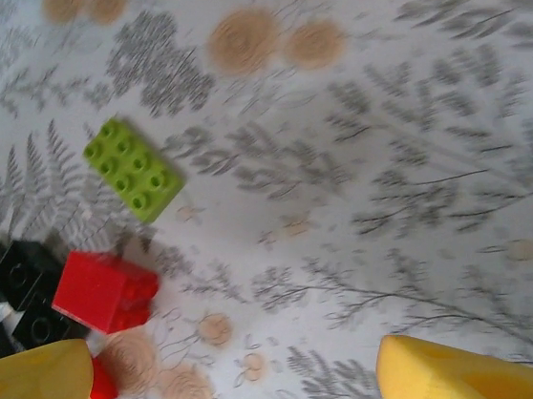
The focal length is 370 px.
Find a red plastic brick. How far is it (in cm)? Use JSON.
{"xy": [104, 291], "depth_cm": 18.7}
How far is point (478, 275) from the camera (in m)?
0.16
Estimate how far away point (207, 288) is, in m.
0.20
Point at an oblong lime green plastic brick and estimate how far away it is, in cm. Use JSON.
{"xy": [132, 166], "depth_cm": 21.2}
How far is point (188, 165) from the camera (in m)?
0.22
